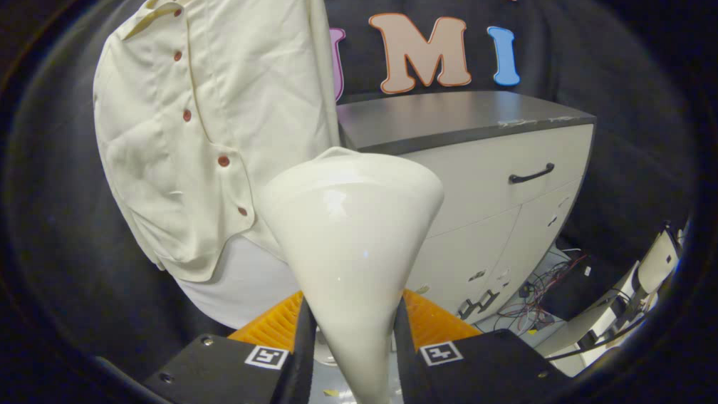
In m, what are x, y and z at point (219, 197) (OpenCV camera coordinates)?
(-0.171, -0.004, 0.245)

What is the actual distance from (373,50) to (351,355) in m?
0.667

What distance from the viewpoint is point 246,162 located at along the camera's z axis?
0.230 metres

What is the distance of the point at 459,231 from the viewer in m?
0.259

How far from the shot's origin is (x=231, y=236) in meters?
0.269

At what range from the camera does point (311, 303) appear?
0.363 feet

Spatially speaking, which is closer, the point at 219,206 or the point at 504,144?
the point at 504,144

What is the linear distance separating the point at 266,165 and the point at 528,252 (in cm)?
53.3

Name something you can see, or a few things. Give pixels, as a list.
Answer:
- shirt (210, 114)

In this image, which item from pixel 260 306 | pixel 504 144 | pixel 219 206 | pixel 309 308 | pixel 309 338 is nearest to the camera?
pixel 309 338

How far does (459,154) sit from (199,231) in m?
0.313

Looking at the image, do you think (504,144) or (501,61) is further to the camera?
(501,61)

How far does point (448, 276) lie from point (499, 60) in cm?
79.2

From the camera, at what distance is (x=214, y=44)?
13.2 centimetres

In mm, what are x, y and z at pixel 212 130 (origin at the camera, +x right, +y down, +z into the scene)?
(-161, -88, 202)

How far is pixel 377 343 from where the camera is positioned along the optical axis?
0.101 m

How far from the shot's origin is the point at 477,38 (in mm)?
466

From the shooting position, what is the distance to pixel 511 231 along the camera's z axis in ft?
1.012
